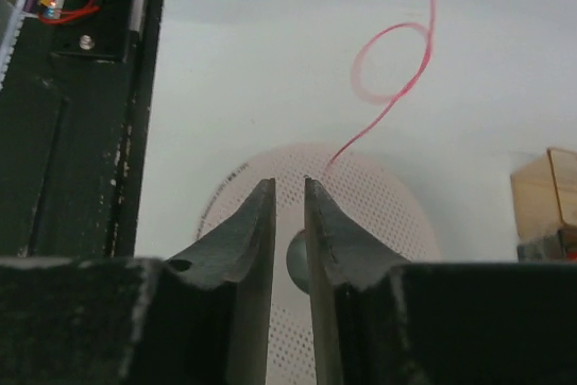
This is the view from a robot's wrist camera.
Give the depth of the white perforated spool at pixel column 367, row 191 relative to the camera. Measure in centimeters. Number only. 35.0
Tell me if the white perforated spool at pixel column 367, row 191 is further right than the fingers. Write 1 for yes and 0 for no. 1
